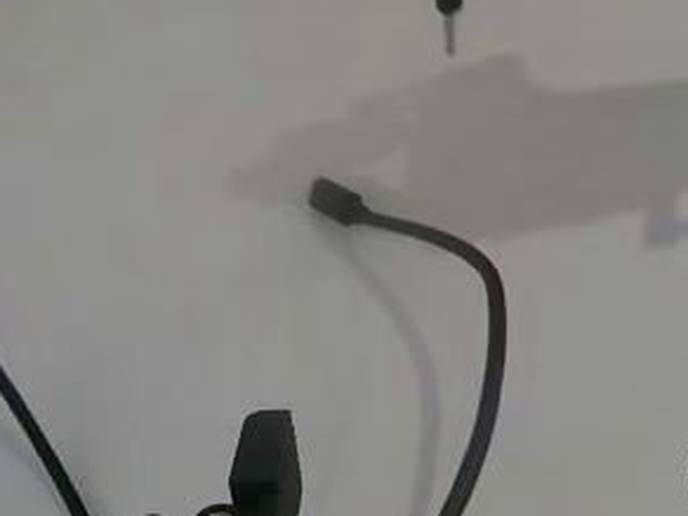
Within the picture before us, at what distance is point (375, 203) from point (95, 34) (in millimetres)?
250

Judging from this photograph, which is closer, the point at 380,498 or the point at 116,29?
the point at 380,498

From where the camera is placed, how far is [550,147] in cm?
38.7

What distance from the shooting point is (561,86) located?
16.22 inches

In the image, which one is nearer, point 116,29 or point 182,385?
point 182,385

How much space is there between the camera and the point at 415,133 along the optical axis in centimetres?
42.1

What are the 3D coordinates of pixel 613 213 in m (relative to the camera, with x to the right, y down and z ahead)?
(0.104, -0.017, 0.351)

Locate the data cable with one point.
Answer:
[500, 333]

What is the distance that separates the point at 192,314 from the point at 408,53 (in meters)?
0.173

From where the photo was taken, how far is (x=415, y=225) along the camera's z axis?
0.381 metres

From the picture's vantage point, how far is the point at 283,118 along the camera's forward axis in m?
0.460

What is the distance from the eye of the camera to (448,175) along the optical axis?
1.299 feet

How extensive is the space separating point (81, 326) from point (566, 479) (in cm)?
21.8

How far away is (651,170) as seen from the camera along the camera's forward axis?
0.360 meters

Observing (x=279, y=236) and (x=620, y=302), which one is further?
(x=279, y=236)

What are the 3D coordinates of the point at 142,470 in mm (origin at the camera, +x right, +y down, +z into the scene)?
(-72, 77, 342)

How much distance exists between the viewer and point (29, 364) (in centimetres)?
39.3

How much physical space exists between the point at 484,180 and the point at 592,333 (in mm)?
95
